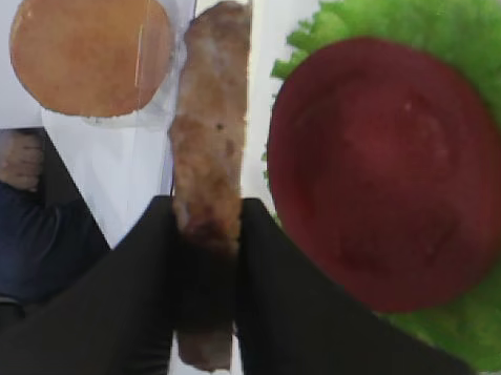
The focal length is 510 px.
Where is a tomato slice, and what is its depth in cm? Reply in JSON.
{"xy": [391, 165], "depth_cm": 14.3}
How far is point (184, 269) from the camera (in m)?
0.10
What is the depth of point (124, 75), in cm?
32.1
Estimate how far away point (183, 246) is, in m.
0.10
